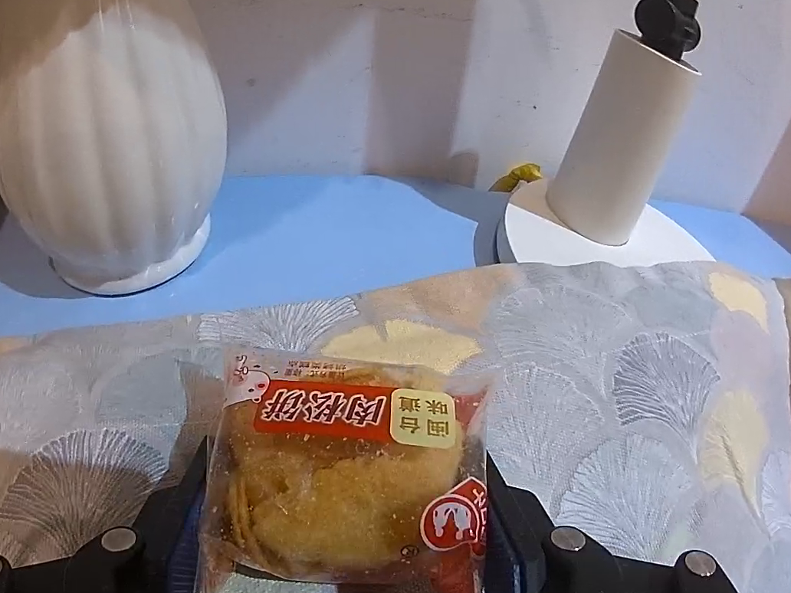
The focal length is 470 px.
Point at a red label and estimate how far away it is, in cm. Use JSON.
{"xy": [294, 407], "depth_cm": 10.7}
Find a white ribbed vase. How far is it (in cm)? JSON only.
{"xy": [107, 103], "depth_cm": 11.3}
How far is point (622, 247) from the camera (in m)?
0.20
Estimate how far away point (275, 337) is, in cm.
16.1
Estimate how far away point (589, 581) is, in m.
0.06
